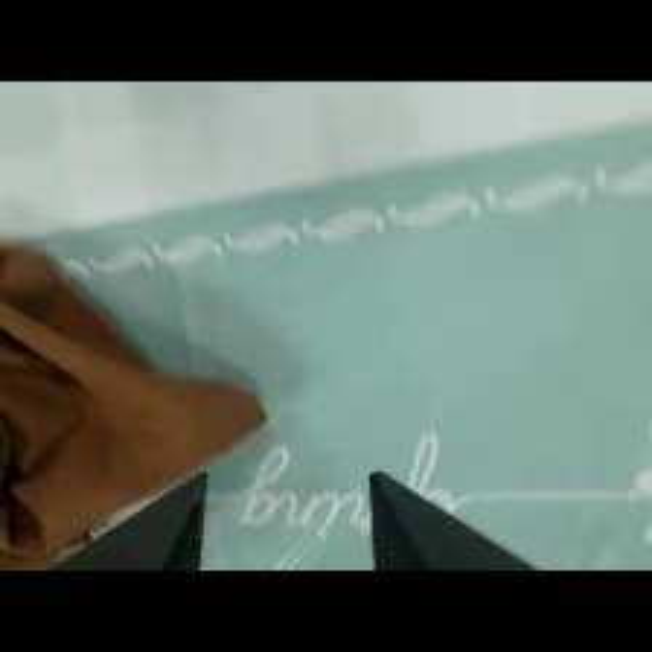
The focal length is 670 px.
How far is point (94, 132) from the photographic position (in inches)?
11.84

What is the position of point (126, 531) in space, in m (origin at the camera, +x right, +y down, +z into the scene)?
(-0.035, 0.038, 0.148)

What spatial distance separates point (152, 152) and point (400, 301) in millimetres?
127

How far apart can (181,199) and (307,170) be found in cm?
5.9

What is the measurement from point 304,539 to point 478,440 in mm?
96

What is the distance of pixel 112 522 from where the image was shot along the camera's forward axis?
335 mm

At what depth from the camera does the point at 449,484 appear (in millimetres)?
272

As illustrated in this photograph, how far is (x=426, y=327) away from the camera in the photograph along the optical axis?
10.22 inches

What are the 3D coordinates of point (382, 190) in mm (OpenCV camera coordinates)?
(38, -66, 255)

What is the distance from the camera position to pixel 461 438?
26.5 centimetres

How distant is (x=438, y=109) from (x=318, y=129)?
4.6cm

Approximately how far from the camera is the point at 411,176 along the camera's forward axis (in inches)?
9.84

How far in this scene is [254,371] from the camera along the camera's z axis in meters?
0.296

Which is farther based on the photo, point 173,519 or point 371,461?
point 371,461

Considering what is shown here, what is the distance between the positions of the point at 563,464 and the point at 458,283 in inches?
3.11

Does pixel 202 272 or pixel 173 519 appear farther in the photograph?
pixel 202 272

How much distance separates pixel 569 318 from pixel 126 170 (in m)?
0.195

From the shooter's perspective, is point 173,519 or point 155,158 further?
point 155,158

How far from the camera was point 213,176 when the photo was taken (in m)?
0.282

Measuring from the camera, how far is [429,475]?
0.275 m

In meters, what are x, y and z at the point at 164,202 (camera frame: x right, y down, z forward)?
(-0.052, -0.071, 0.294)
